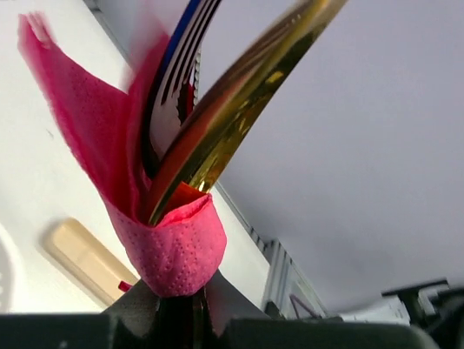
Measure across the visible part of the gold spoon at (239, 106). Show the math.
True span ≈ 1.3 cm
Edges: (213, 87), (256, 118)
Span in pixels = √((256 − 213)² + (118 − 87)²) = 53 px
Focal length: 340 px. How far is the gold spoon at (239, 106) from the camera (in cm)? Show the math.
Distance from the camera = focal length × true span / span in pixels = 340 × 1.3 / 53 = 8.3 cm
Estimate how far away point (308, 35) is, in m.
0.075
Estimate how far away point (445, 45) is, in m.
0.575
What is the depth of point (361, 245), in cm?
83.8
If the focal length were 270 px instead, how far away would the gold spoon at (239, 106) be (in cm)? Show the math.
Distance from the camera = focal length × true span / span in pixels = 270 × 1.3 / 53 = 6.6 cm
